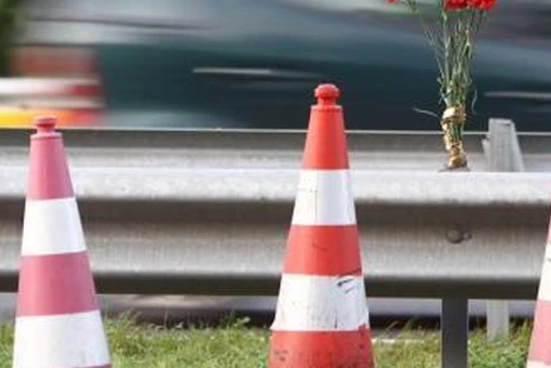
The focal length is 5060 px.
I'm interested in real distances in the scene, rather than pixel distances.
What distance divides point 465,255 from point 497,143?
4.51 meters

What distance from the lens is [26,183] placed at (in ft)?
39.2

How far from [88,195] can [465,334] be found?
1.01 meters

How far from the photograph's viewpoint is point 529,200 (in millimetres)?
12045

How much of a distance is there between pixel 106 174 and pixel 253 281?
17.7 inches

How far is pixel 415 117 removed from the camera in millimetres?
20715

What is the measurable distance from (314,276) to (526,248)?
38.3 inches

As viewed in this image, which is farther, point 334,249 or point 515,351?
point 515,351

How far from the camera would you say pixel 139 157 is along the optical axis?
1807cm

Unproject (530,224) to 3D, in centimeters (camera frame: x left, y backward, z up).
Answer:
(-61, -1216, -10)

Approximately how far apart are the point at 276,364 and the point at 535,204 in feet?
3.16

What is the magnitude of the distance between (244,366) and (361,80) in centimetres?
509

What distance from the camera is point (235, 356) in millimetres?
16068

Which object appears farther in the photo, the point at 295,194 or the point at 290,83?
the point at 290,83

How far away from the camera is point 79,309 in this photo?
11.4 metres

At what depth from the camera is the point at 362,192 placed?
478 inches

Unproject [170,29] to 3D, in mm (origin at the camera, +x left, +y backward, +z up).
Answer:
(431, -20772, 633)

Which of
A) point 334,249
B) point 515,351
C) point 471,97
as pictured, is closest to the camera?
point 334,249

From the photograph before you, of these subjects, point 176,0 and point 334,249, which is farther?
point 176,0

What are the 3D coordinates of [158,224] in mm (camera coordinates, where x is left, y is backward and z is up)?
(287, -12389, -99)

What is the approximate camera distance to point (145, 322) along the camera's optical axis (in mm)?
18625

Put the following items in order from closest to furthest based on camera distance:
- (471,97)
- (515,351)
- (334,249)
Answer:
(334,249) → (515,351) → (471,97)

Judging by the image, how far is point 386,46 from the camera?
67.9ft
